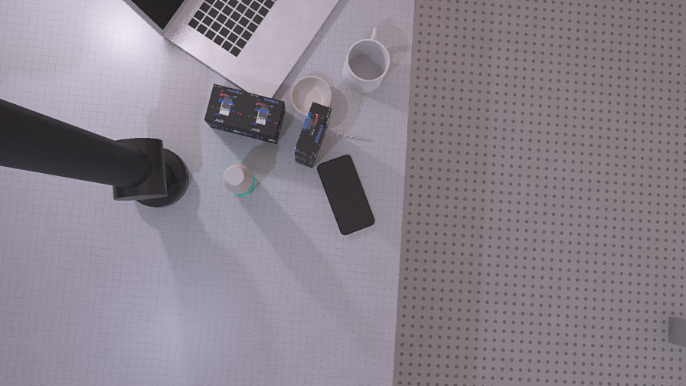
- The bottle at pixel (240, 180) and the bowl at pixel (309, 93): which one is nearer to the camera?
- the bottle
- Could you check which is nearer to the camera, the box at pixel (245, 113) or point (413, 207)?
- the box at pixel (245, 113)
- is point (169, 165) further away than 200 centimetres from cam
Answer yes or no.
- no
